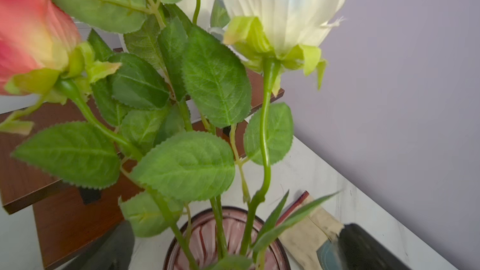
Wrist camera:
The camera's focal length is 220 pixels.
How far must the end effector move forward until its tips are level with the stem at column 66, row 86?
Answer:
41 mm
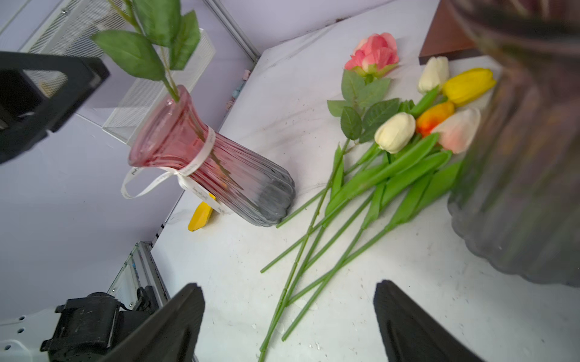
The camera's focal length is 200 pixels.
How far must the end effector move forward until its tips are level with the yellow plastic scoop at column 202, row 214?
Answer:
328 mm
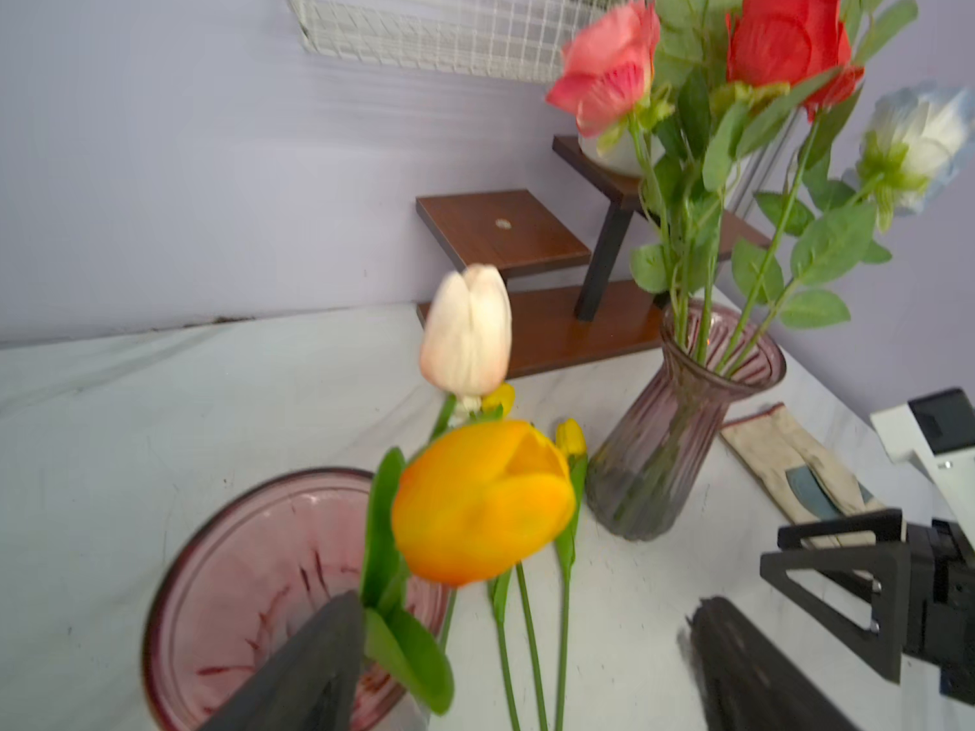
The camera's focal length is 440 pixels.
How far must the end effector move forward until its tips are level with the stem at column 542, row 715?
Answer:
121 mm
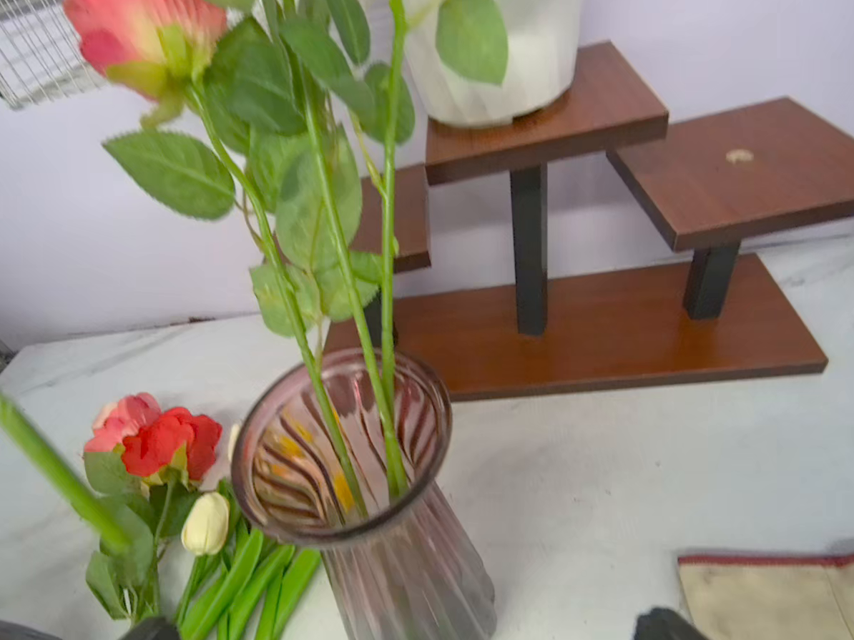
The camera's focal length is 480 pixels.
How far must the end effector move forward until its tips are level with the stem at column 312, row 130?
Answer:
163 mm
